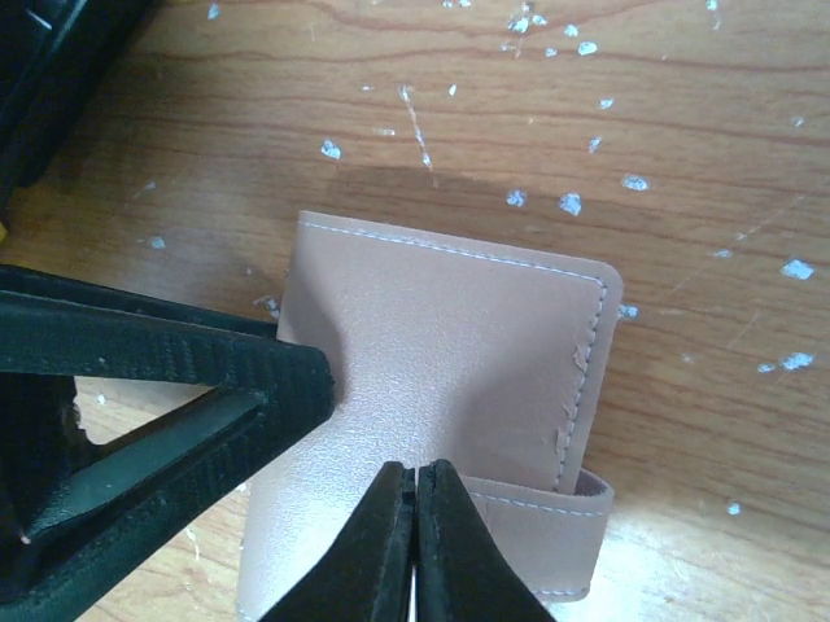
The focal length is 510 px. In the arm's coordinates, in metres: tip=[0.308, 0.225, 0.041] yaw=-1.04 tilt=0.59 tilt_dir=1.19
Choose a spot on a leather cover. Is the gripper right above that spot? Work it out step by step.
Leather cover: at (464, 346)
Where the gripper would land: (445, 461)
Offset right in the picture: about 0.004 m
Offset up in the picture: about 0.025 m
Picture right, in the arm's axes = (cos(yaw), sin(yaw)) = (cos(-1.04), sin(-1.04)) = (0.506, -0.862)
Picture up, in the arm's axes = (-sin(yaw), cos(yaw)) = (0.862, 0.506)
Move = offset right * picture right + offset up * picture up = 0.004 * (0.506, -0.862) + 0.025 * (0.862, 0.506) = (0.024, 0.009) m
New position = tip + move = (0.308, 0.225) + (0.024, 0.009) = (0.332, 0.234) m
Length of the move = sqrt(0.024^2 + 0.009^2) = 0.026 m
Lined up (within 0.02 m)? 0.026 >= 0.02, so no
